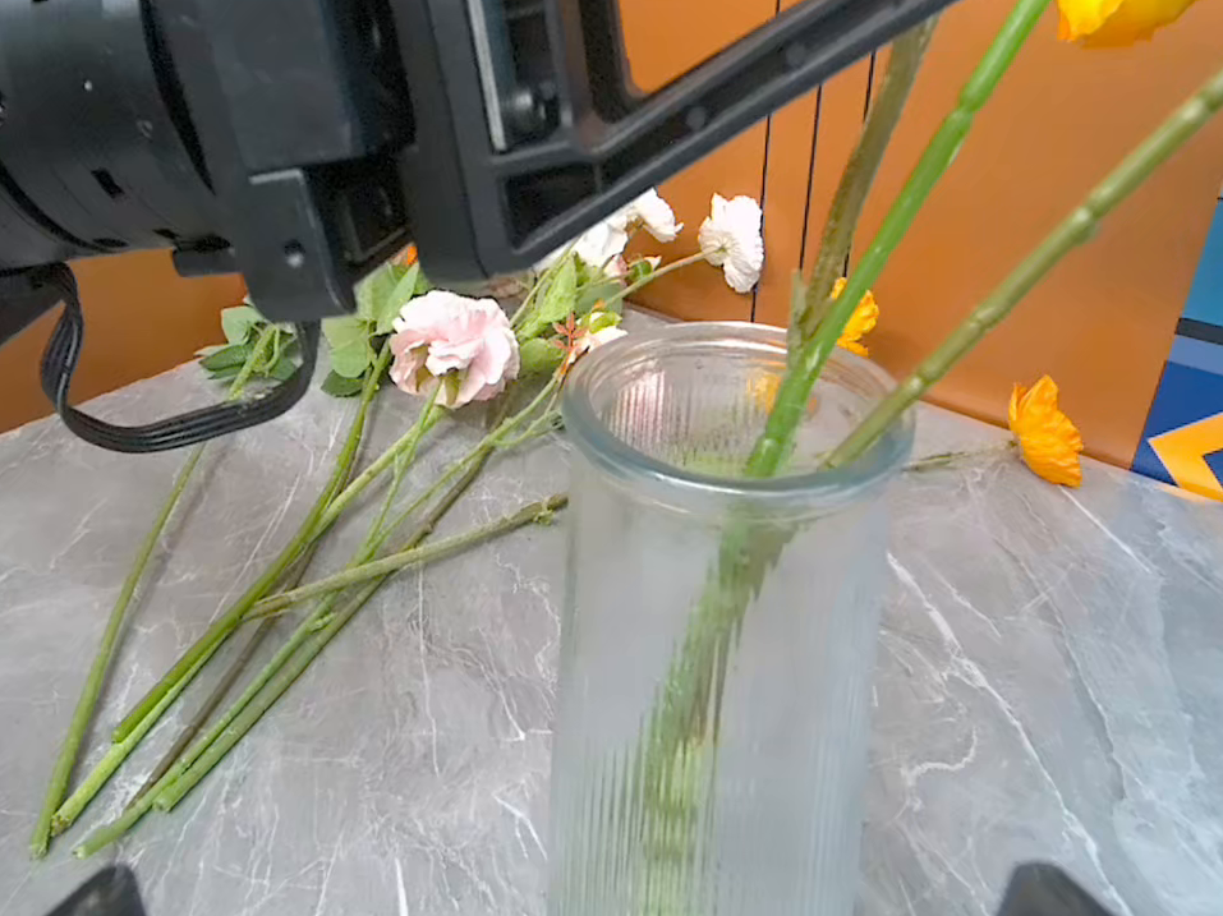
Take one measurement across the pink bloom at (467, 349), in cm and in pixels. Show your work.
Real span: about 7.8 cm
Edges: (390, 349), (516, 349)
Span in the image = 516 - 390 = 126 px
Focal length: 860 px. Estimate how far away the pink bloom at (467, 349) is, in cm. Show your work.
Distance = focal length * real span / span in the image = 860 * 7.8 / 126 = 53.2 cm
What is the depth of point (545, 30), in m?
0.114
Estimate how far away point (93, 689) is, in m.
0.372
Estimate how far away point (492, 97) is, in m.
0.114
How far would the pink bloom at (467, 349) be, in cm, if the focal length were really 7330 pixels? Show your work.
Distance = focal length * real span / span in the image = 7330 * 7.8 / 126 = 453.8 cm
